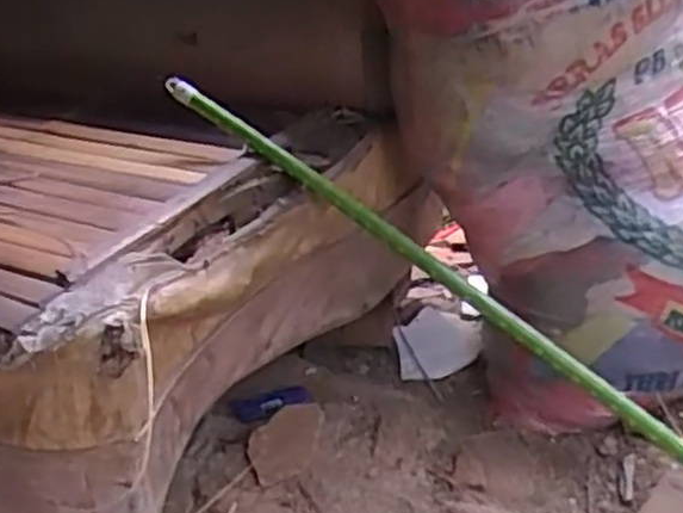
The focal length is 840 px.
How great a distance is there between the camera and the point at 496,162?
97.3 centimetres

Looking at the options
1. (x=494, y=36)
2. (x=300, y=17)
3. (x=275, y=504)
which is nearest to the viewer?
(x=494, y=36)

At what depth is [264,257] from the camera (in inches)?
35.37

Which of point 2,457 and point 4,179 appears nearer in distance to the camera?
point 2,457

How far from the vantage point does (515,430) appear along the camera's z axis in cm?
106.9

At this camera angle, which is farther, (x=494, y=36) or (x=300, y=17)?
(x=300, y=17)

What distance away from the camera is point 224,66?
1.148 m

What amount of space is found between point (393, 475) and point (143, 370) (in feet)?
1.296

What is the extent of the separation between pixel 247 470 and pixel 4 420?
345 millimetres

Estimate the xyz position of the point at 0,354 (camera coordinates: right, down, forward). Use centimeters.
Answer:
(-27.2, 7.9, 65.5)

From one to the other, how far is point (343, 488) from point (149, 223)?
381mm

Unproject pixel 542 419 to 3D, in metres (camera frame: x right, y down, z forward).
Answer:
(0.241, 0.194, 1.074)

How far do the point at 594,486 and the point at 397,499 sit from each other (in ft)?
0.728

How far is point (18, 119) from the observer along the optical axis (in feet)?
3.761

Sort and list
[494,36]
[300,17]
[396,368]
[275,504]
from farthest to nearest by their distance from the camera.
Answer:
[396,368] > [300,17] > [275,504] > [494,36]

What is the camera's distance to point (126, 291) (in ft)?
2.330

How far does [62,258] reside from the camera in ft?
2.469

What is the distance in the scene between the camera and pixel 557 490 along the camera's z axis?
99.4cm

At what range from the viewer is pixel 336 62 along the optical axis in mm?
1078

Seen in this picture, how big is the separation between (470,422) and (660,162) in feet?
1.270

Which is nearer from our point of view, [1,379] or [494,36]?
[1,379]

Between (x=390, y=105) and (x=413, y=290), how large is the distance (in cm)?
42.1

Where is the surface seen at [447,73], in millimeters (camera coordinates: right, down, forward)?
(117, -203, 928)
